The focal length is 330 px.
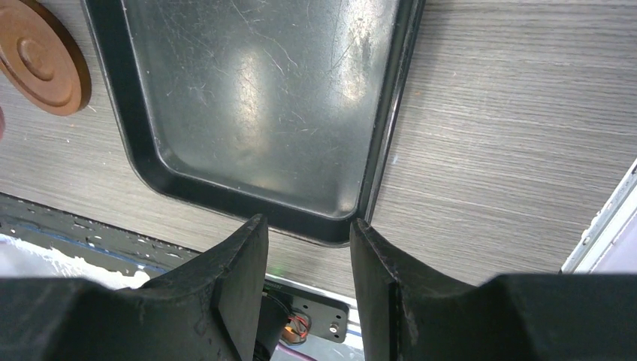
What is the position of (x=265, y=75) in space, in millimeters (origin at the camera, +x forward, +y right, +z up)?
(247, -37, 83)

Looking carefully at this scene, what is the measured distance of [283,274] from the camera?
14.88 inches

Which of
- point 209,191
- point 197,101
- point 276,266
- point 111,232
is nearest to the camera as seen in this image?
point 197,101

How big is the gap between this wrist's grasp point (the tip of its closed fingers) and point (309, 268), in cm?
21.9

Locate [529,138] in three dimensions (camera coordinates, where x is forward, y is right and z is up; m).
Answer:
(0.209, 0.140, 0.030)

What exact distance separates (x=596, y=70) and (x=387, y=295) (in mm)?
197

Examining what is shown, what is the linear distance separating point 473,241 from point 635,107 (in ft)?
0.44

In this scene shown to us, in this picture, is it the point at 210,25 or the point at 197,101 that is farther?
the point at 197,101

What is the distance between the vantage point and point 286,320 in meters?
0.40

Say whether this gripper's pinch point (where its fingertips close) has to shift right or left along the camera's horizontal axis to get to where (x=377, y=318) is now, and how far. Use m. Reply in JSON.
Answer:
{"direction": "right", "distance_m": 0.019}

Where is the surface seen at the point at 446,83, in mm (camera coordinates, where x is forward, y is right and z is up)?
(208, 85, 65)

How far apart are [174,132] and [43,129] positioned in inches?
7.83

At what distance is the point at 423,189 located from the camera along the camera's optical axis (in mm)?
256

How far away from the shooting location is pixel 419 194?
0.26 metres

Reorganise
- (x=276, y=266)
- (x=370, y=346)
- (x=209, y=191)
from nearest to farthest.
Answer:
(x=370, y=346)
(x=209, y=191)
(x=276, y=266)

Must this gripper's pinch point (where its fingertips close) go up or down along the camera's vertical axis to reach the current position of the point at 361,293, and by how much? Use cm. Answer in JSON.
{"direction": "down", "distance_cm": 1.9}

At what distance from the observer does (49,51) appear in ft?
0.97

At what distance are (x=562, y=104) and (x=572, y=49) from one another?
0.104ft

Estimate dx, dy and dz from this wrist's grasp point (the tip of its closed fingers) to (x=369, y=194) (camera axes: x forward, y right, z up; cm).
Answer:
(11.4, 4.7, 1.0)

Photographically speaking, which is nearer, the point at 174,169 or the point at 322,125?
the point at 322,125

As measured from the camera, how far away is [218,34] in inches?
9.49

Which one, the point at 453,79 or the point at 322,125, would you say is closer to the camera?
the point at 453,79

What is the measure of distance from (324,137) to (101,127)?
0.818ft

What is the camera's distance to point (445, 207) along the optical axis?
10.15 inches

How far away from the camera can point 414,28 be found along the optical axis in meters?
0.18

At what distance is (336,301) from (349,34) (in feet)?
0.92

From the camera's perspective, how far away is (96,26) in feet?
0.79
